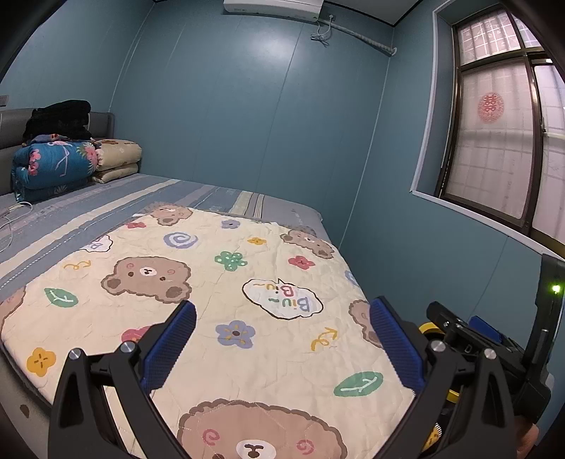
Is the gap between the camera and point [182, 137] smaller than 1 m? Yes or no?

no

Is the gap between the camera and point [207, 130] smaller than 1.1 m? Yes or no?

no

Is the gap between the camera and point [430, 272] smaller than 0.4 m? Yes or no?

no

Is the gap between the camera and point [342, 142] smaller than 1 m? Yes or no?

no

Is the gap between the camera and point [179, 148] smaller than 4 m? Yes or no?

yes

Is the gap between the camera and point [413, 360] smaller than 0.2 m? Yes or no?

yes

